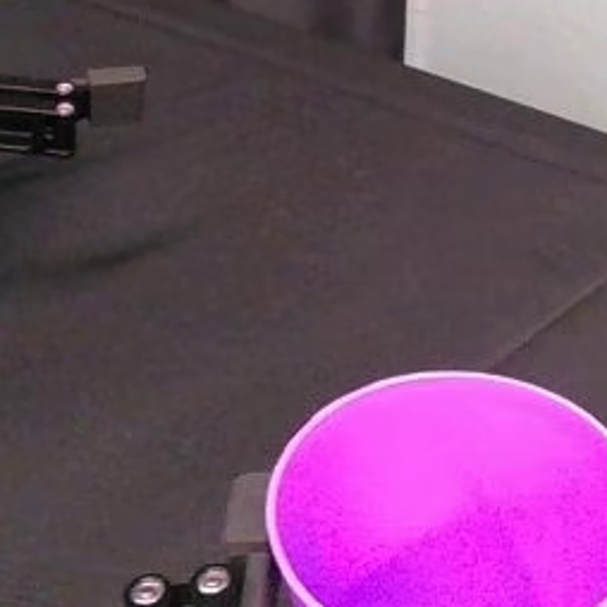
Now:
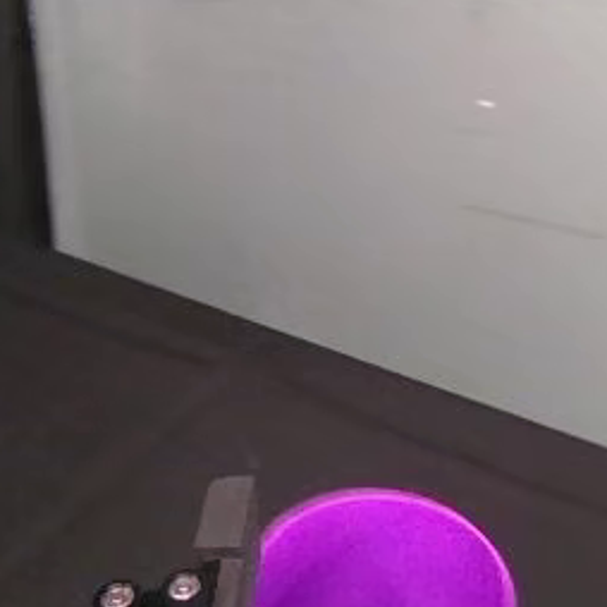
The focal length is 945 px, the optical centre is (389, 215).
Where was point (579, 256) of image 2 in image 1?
out of view
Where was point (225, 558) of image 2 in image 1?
on the gripper
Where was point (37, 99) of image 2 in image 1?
out of view
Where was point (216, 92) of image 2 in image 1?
out of view
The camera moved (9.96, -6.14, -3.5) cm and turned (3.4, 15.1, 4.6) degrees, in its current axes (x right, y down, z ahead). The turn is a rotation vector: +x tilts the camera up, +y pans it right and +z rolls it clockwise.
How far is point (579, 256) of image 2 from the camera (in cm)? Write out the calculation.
Match in image 1: out of view, so can't triangulate
Depth ~ 72.5 cm
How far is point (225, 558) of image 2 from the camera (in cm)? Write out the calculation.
Match in image 1: it moves with the camera, so can't triangulate
Depth ~ 15.9 cm
